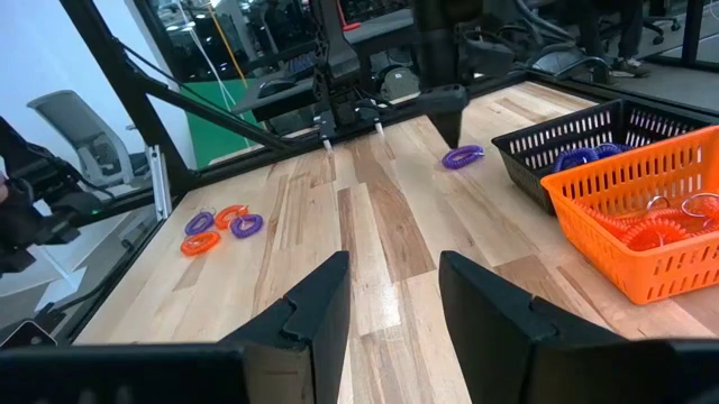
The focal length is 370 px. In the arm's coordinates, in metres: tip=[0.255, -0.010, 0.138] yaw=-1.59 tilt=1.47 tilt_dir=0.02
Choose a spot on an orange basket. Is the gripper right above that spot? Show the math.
Orange basket: at (670, 168)
Spot straight below the gripper: below the image
Offset right in the image ~ 0.219 m
Offset up in the image ~ 0.197 m
Image right, in the arm's axes = (cos(yaw), sin(yaw)) = (cos(-1.59), sin(-1.59)) = (-0.019, -1.000)
Image up, in the arm's axes = (-sin(yaw), cos(yaw)) = (1.000, -0.019)
Move = offset right * image right + offset up * image up = 0.219 * (-0.019, -1.000) + 0.197 * (1.000, -0.019) = (0.193, -0.223) m
Goal = tip + move = (0.255, -0.010) + (0.193, -0.223) = (0.448, -0.233) m
Length of the move = sqrt(0.193**2 + (-0.223)**2) = 0.295 m
Lined up (within 0.02 m)? 0.295 >= 0.02, so no
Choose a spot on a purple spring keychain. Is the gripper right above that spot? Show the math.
Purple spring keychain: at (463, 156)
Spot straight below the gripper: below the image
Offset right in the image ~ 0.085 m
Offset up in the image ~ 0.390 m
Image right, in the arm's axes = (cos(yaw), sin(yaw)) = (cos(-1.59), sin(-1.59)) = (-0.019, -1.000)
Image up, in the arm's axes = (-sin(yaw), cos(yaw)) = (1.000, -0.019)
Move = offset right * image right + offset up * image up = 0.085 * (-0.019, -1.000) + 0.390 * (1.000, -0.019) = (0.388, -0.092) m
Goal = tip + move = (0.255, -0.010) + (0.388, -0.092) = (0.643, -0.102) m
Length of the move = sqrt(0.388**2 + (-0.092)**2) = 0.399 m
Lined up (within 0.02 m)? 0.399 >= 0.02, so no
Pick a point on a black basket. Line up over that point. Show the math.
Black basket: at (625, 122)
Spot straight below the gripper: below the image
Offset right in the image ~ 0.247 m
Offset up in the image ~ 0.304 m
Image right, in the arm's axes = (cos(yaw), sin(yaw)) = (cos(-1.59), sin(-1.59)) = (-0.019, -1.000)
Image up, in the arm's axes = (-sin(yaw), cos(yaw)) = (1.000, -0.019)
Move = offset right * image right + offset up * image up = 0.247 * (-0.019, -1.000) + 0.304 * (1.000, -0.019) = (0.299, -0.253) m
Goal = tip + move = (0.255, -0.010) + (0.299, -0.253) = (0.554, -0.263) m
Length of the move = sqrt(0.299**2 + (-0.253)**2) = 0.392 m
Lined up before moving (within 0.02 m)? 0.392 >= 0.02, so no
